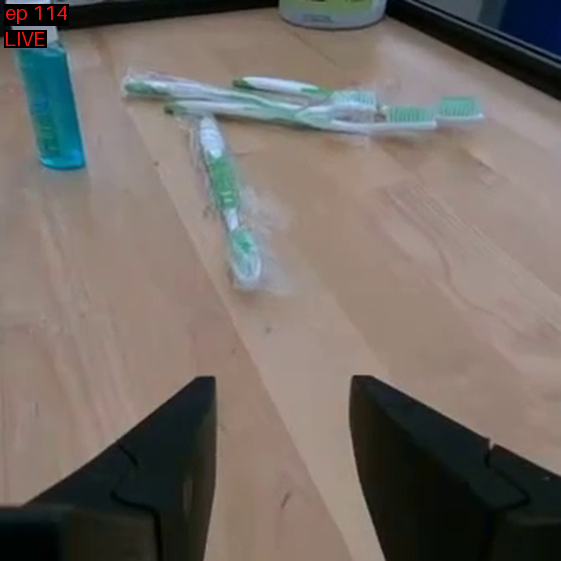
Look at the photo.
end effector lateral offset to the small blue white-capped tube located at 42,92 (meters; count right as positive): -0.11
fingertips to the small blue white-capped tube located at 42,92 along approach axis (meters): 0.22
